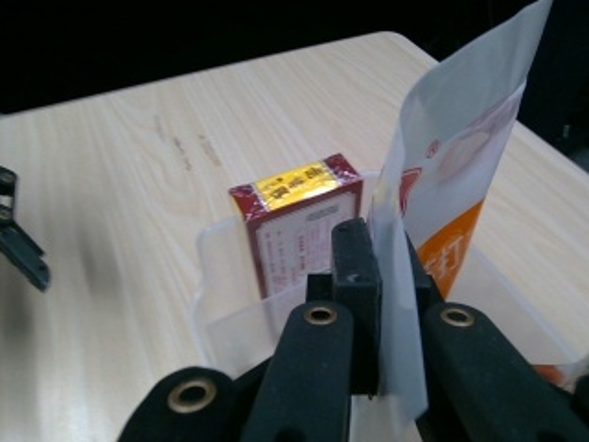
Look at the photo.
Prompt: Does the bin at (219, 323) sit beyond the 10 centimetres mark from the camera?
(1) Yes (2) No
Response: 1

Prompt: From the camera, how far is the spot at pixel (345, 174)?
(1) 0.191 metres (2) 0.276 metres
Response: 1

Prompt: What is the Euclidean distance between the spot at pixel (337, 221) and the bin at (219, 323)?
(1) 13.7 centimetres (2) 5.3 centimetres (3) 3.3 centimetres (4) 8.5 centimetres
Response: 4

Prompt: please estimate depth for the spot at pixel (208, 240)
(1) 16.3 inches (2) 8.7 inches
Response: 2

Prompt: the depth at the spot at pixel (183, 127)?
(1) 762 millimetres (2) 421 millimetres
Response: 2

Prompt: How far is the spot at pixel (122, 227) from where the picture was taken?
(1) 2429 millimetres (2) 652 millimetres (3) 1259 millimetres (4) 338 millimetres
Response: 4

